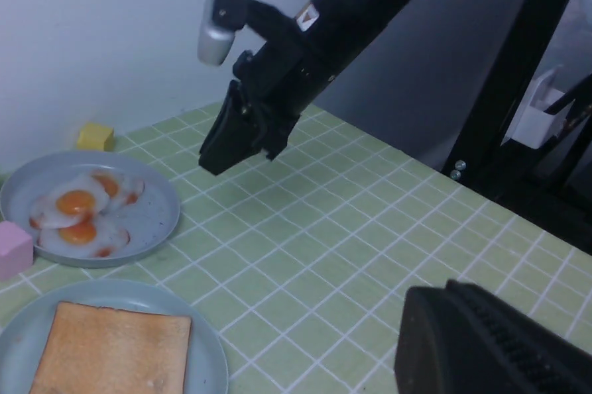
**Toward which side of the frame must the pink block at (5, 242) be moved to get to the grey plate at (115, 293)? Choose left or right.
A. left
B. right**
B

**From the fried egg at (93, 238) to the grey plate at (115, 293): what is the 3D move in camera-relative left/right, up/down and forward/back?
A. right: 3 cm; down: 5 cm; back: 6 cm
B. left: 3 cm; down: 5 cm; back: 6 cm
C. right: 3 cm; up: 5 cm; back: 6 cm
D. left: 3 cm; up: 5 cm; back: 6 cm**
A

